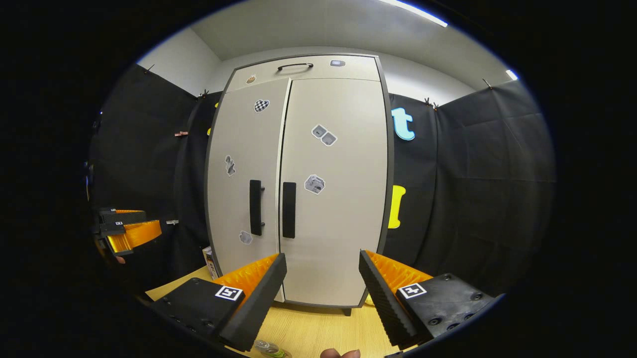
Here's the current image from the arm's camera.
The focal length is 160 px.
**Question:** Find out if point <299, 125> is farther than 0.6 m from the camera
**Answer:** No.

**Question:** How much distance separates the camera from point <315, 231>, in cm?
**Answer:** 37.0

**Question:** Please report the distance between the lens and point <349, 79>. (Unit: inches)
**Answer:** 14.2

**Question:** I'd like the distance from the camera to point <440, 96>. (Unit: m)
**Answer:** 1.001

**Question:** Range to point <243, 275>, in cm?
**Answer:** 9.0

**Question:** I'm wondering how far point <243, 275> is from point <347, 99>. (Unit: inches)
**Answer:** 17.4

